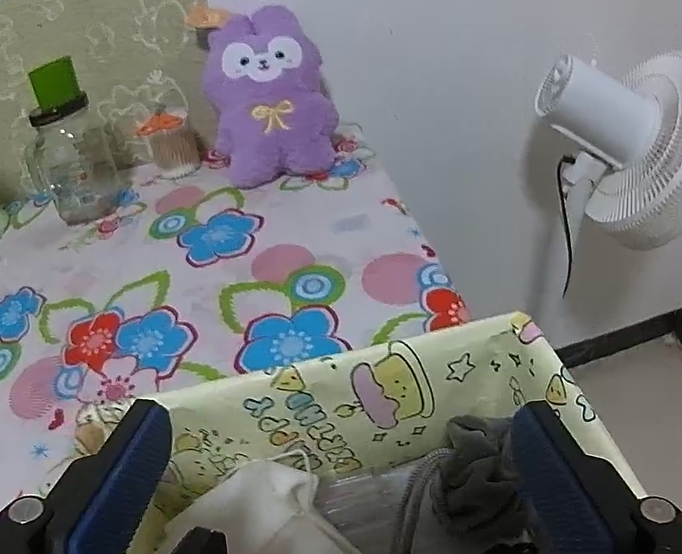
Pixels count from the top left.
The additional distance from the camera to the white standing fan at pixel <645, 148>, beyond the floral-covered bench at pixel <215, 277>, is 13.0 centimetres.
In camera coordinates, the drawstring at pixel <474, 473> has a depth of 18.2 centimetres.
Measured from the camera, the green lid at pixel <55, 84> is 44.3 centimetres away.
